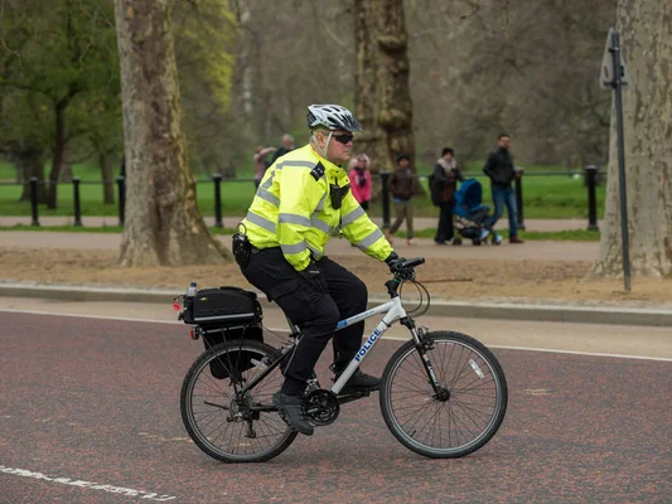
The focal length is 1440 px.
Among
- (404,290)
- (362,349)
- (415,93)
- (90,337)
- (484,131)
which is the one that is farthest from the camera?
(415,93)

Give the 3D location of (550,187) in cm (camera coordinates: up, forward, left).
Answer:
(232, 5140, -766)

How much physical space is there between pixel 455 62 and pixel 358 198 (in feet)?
140

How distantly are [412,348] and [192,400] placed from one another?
45.2 inches

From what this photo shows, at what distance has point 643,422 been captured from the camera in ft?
26.6

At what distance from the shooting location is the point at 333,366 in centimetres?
732

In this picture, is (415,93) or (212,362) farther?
(415,93)

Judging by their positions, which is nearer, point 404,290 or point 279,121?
point 404,290

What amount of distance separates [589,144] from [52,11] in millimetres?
18236

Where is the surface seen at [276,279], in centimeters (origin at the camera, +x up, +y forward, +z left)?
(-13, 707, 29)

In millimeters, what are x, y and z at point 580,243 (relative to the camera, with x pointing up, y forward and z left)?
(124, 21764, -3703)

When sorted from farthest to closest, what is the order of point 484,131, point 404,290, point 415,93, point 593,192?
1. point 415,93
2. point 484,131
3. point 593,192
4. point 404,290

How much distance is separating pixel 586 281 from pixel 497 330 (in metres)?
3.14

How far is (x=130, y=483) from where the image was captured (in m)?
6.94

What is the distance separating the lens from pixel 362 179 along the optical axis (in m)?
25.0

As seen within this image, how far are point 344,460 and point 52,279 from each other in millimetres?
11964

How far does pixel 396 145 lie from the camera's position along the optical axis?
33.9 metres

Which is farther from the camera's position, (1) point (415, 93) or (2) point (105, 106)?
(1) point (415, 93)

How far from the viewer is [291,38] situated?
224 feet

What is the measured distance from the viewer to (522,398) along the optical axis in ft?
29.8

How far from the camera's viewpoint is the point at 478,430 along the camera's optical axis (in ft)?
23.8

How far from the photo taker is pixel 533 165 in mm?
77280

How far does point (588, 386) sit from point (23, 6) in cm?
1788
